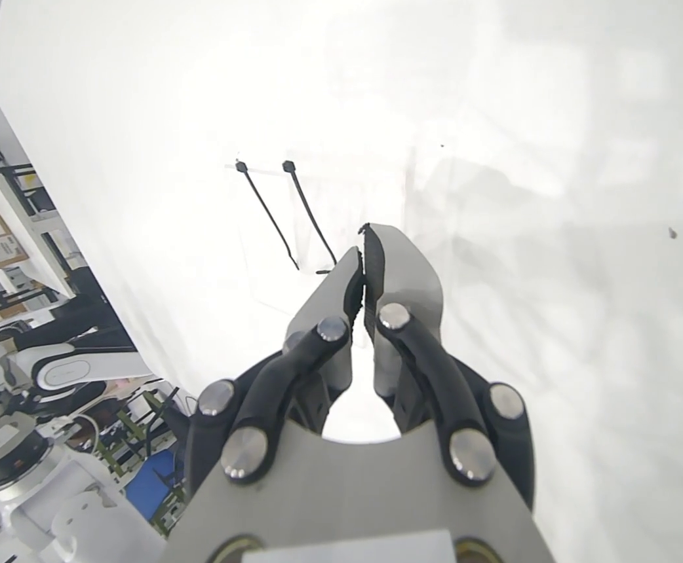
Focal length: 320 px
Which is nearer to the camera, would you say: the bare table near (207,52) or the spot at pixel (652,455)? the spot at pixel (652,455)
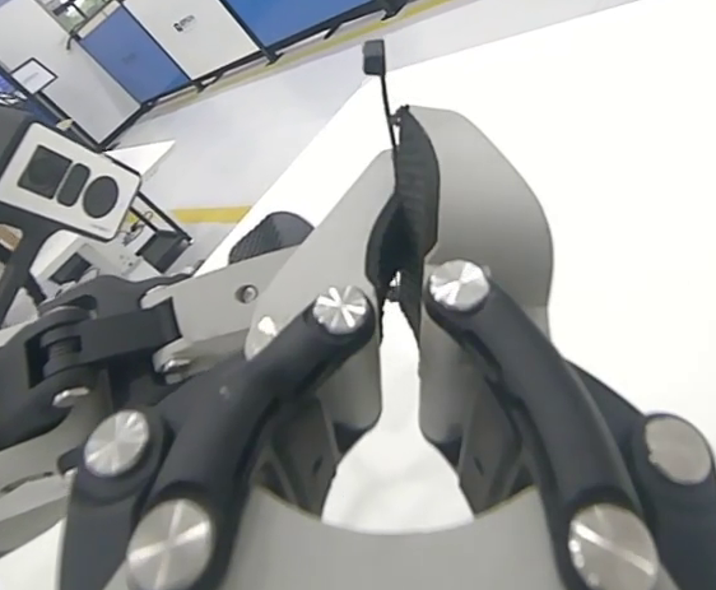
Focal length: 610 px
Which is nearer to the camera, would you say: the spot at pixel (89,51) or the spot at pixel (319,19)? the spot at pixel (319,19)
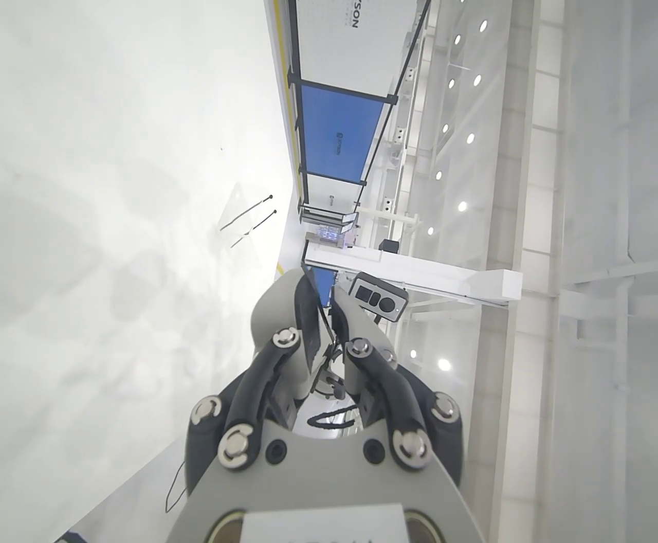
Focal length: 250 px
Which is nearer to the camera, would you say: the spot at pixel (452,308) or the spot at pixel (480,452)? the spot at pixel (480,452)
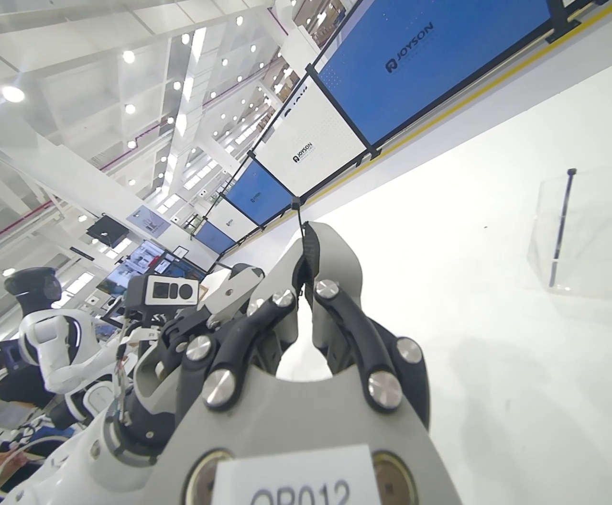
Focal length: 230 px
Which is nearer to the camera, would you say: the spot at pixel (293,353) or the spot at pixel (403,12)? the spot at pixel (293,353)
